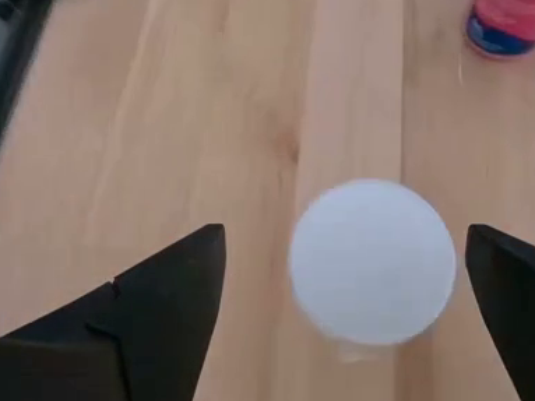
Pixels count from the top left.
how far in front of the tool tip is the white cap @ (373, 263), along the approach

0.8 cm.

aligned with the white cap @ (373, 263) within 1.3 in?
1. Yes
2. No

1.

